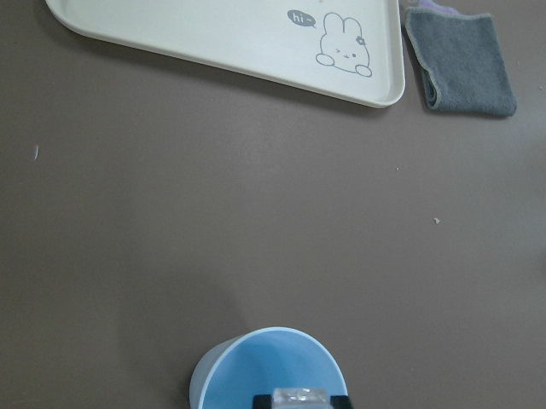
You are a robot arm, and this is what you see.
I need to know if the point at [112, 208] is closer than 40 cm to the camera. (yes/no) yes
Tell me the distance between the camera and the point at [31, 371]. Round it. 22 cm
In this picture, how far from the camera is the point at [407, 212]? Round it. 35 cm
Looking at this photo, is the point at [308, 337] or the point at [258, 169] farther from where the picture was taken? the point at [258, 169]
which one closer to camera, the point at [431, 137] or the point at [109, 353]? the point at [109, 353]
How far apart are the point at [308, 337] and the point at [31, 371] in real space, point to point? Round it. 16 cm
